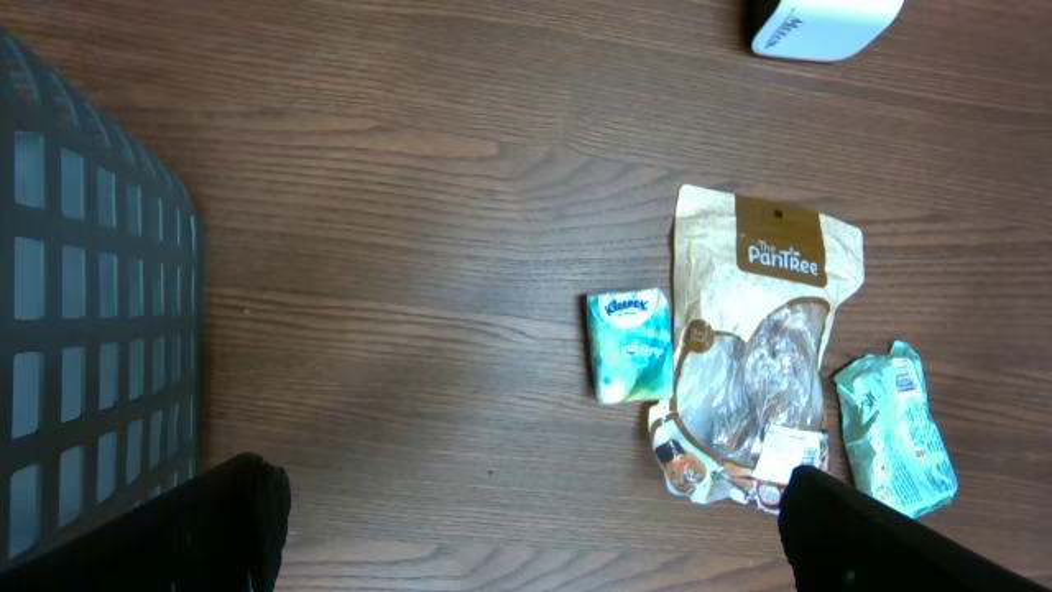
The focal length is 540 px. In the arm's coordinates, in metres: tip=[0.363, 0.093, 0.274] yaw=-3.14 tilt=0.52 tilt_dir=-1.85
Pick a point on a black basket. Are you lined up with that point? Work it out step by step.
Black basket: pixel (83, 329)
Going straight down, the gripper lands at: (465, 363)
Error right in the image: about -0.152 m
Error up in the image: about 0.024 m
Image right, in the arm's axes = (cos(yaw), sin(yaw)) = (cos(-3.14), sin(-3.14)) = (-1.000, -0.002)
Image up, in the arm's axes = (-sin(yaw), cos(yaw)) = (0.002, -1.000)
Move = error right * image right + error up * image up = -0.152 * (-1.000, -0.002) + 0.024 * (0.002, -1.000) = (0.152, -0.024) m
New position = tip + move = (0.363, 0.093) + (0.152, -0.024) = (0.515, 0.069) m
Distance to move = sqrt(0.152^2 + (-0.024)^2) = 0.154 m
Lined up (within 0.02 m)? 0.154 >= 0.02, so no
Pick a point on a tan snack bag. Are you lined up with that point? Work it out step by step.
Tan snack bag: pixel (760, 329)
Going straight down, the gripper lands at: (465, 363)
Error right in the image: about 0.205 m
Error up in the image: about 0.025 m
Image right, in the arm's axes = (cos(yaw), sin(yaw)) = (cos(-3.14), sin(-3.14)) = (-1.000, -0.002)
Image up, in the arm's axes = (-sin(yaw), cos(yaw)) = (0.002, -1.000)
Move = error right * image right + error up * image up = 0.205 * (-1.000, -0.002) + 0.025 * (0.002, -1.000) = (-0.205, -0.025) m
New position = tip + move = (0.363, 0.093) + (-0.205, -0.025) = (0.158, 0.068) m
Distance to move = sqrt((-0.205)^2 + (-0.025)^2) = 0.207 m
Lined up (within 0.02 m)? 0.207 >= 0.02, so no
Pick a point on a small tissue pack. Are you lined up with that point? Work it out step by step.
Small tissue pack: pixel (630, 344)
Going straight down, the gripper lands at: (465, 363)
Error right in the image: about 0.109 m
Error up in the image: about 0.015 m
Image right, in the arm's axes = (cos(yaw), sin(yaw)) = (cos(-3.14), sin(-3.14)) = (-1.000, -0.002)
Image up, in the arm's axes = (-sin(yaw), cos(yaw)) = (0.002, -1.000)
Move = error right * image right + error up * image up = 0.109 * (-1.000, -0.002) + 0.015 * (0.002, -1.000) = (-0.109, -0.015) m
New position = tip + move = (0.363, 0.093) + (-0.109, -0.015) = (0.254, 0.078) m
Distance to move = sqrt((-0.109)^2 + (-0.015)^2) = 0.110 m
Lined up (within 0.02 m)? 0.110 >= 0.02, so no
